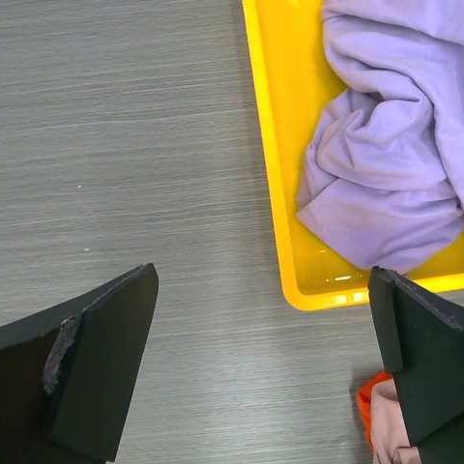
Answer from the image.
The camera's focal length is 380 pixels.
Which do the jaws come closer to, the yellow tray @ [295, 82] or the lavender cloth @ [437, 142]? lavender cloth
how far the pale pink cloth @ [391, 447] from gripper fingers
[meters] 0.225
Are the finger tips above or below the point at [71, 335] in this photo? above
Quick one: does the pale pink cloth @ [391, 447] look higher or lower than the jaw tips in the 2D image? lower
